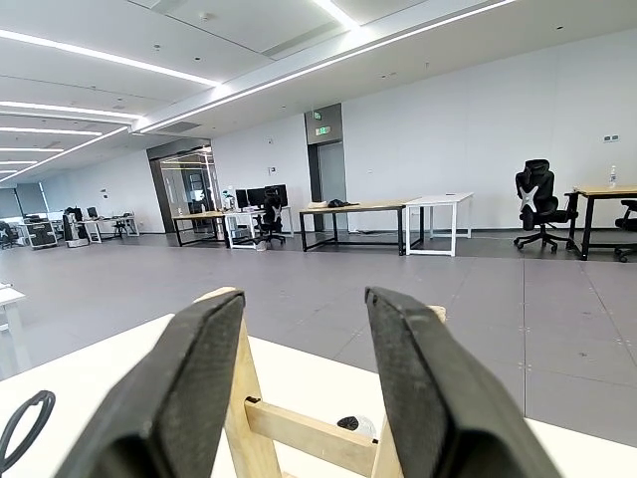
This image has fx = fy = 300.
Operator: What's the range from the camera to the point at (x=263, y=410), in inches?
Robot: 9.3 inches
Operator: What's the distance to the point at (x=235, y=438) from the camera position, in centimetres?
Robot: 24.0 centimetres
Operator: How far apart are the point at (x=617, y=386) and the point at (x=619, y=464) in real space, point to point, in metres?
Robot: 1.392 metres
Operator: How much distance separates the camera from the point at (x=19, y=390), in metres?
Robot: 0.547 metres
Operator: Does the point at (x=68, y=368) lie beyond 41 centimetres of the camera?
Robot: yep
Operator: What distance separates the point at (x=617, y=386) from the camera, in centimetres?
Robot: 124.0 centimetres
